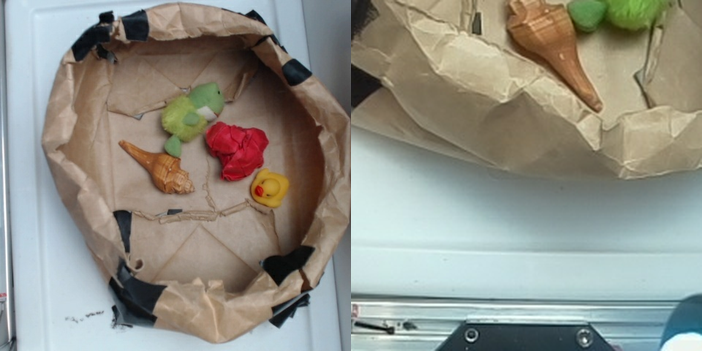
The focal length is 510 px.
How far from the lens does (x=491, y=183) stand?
0.285 metres

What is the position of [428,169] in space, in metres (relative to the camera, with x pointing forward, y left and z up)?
(0.281, 0.054, 0.003)

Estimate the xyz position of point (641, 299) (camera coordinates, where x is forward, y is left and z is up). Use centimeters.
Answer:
(29.2, -6.4, -6.9)

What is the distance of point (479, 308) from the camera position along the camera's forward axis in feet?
0.920

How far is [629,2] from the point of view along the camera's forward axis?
0.279 m

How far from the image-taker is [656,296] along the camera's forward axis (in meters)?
0.291

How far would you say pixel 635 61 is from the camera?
0.304 metres

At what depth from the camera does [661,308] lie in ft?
0.961

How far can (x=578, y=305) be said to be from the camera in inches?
11.33

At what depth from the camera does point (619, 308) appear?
0.291 metres

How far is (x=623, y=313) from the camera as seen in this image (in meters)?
0.290

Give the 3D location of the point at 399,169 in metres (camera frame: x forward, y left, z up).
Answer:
(0.279, 0.071, 0.003)
